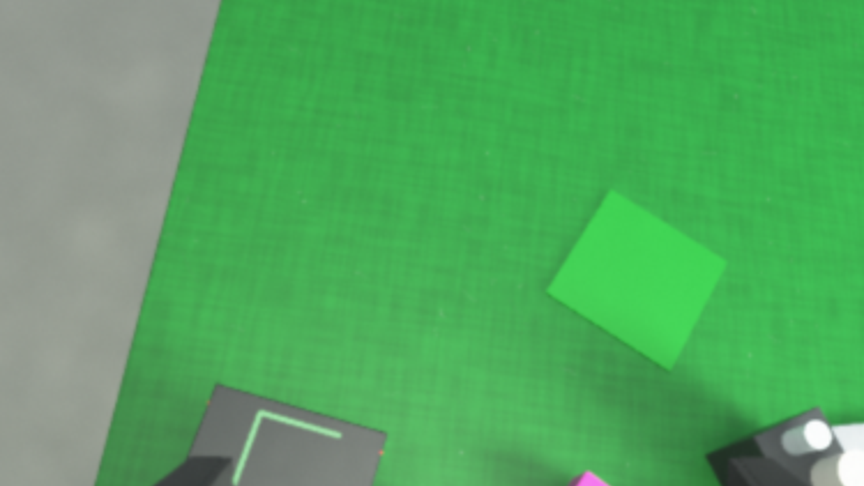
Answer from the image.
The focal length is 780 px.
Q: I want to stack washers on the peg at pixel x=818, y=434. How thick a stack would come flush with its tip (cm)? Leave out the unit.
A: 3
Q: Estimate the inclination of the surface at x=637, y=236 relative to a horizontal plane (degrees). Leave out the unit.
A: 0
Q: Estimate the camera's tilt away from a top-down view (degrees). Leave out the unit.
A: 25
